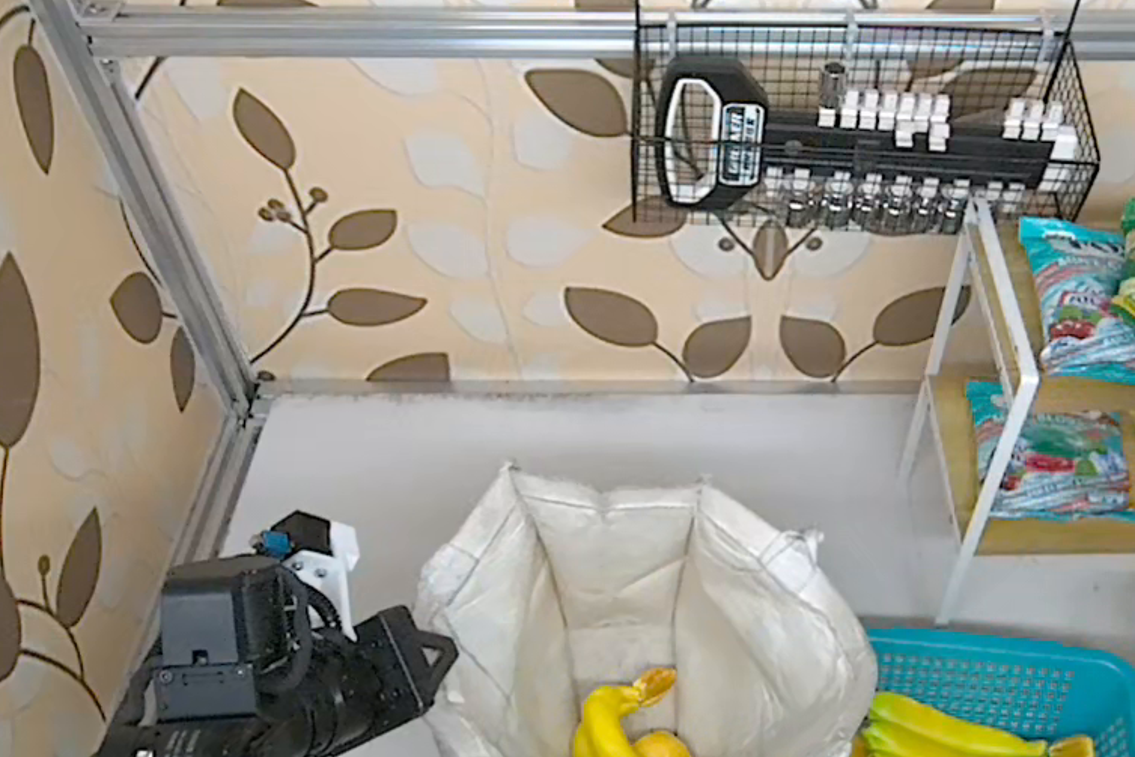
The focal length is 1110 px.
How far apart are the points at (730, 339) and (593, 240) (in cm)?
19.3
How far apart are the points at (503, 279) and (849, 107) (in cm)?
45.3
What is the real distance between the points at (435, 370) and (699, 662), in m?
0.501
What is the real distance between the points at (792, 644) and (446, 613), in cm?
25.1
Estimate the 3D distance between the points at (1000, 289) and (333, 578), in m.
0.501
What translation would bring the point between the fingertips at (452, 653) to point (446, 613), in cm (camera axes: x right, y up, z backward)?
-0.7, 2.7, -1.2
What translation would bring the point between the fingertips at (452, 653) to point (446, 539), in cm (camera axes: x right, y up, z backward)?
-0.4, 7.9, 0.0
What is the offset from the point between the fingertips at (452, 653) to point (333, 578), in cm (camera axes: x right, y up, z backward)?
-5.8, 5.7, 7.4
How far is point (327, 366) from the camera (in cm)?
125.5
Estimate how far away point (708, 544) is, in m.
0.821
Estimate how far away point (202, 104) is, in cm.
100.3
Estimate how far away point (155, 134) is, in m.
1.031
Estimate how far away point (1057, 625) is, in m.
1.044
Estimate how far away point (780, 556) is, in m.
0.782
